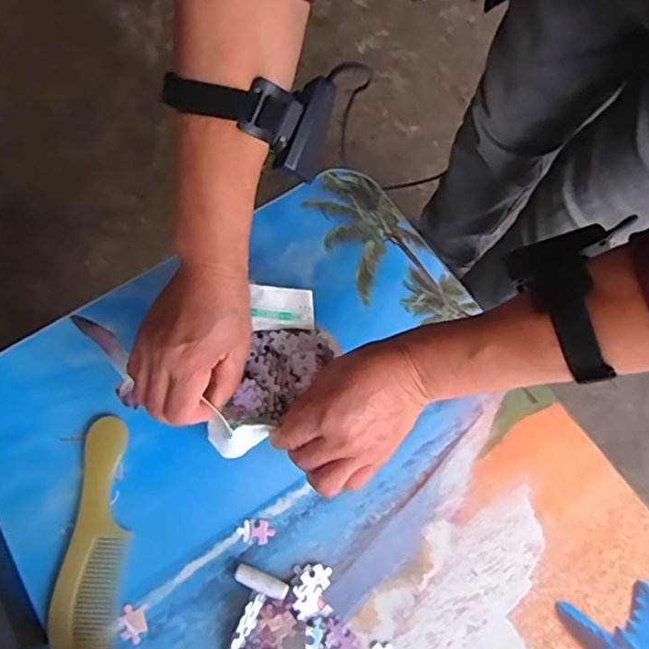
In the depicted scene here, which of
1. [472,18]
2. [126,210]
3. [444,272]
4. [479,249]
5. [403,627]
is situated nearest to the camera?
[403,627]

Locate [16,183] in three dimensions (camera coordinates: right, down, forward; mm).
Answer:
(-598, -275, 1123)

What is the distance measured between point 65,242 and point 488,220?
758mm

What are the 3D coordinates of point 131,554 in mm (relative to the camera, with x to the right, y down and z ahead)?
(-151, 181, 458)

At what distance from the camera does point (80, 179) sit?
113.3 centimetres

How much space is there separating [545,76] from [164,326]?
492mm

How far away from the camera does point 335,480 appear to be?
419 mm

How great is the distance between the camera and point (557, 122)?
0.68 m

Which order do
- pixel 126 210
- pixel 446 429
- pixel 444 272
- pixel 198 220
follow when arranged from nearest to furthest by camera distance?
pixel 198 220 < pixel 446 429 < pixel 444 272 < pixel 126 210

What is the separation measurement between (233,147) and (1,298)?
829 millimetres

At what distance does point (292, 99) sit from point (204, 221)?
0.10m

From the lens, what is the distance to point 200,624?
0.44m

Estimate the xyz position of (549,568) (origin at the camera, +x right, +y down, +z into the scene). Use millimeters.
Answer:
(181, 196, 475)

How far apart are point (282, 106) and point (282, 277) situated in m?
0.20

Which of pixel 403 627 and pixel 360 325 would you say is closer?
pixel 403 627

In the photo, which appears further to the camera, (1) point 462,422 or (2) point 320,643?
(1) point 462,422

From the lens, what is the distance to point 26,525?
457 mm

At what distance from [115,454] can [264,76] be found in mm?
320

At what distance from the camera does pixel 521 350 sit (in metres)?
0.37

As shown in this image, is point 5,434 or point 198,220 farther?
point 5,434

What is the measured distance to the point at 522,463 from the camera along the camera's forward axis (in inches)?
19.77

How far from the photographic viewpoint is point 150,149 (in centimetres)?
114.3

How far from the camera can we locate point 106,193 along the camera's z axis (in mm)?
1119
